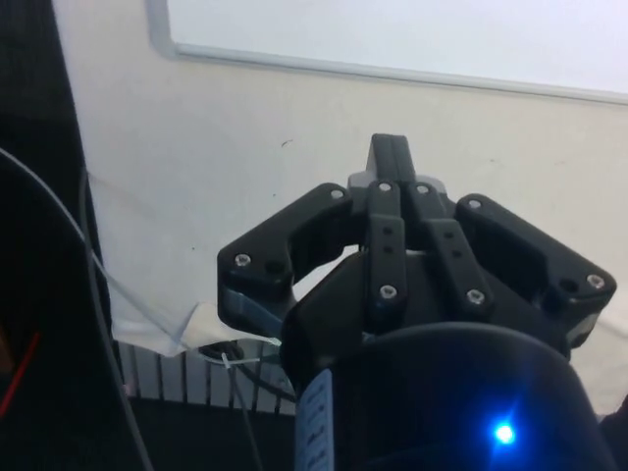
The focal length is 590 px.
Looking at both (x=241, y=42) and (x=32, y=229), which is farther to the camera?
(x=32, y=229)

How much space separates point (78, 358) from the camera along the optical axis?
1.10 metres

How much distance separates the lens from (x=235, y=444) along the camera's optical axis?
40.28 inches

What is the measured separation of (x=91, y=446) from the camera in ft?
3.30

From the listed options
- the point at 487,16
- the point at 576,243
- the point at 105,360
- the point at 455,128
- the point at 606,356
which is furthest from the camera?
the point at 105,360

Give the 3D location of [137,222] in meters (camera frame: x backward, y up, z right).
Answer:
(-0.754, 0.030, -0.224)

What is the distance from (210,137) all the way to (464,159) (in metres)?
0.28

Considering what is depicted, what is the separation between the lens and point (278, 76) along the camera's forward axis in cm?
60.0

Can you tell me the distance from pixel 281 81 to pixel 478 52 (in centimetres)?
19.3

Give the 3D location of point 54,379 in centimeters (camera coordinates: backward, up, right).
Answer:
(-107.5, -23.8, -46.6)

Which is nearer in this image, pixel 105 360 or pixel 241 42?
pixel 241 42

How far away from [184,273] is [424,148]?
0.37 metres

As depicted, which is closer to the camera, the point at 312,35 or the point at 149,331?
the point at 312,35

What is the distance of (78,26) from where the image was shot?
0.58 m

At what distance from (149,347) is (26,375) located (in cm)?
31.4

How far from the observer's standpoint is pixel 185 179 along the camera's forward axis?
0.70 metres

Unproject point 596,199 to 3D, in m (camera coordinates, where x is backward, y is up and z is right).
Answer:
(-0.681, 0.053, 0.317)

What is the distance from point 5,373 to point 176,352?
385mm

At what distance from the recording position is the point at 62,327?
1.14 m

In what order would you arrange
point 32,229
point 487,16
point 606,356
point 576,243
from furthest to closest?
1. point 32,229
2. point 606,356
3. point 576,243
4. point 487,16

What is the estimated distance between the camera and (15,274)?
117.7 cm

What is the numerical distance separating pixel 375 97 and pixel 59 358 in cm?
80.3

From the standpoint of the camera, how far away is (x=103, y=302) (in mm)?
898
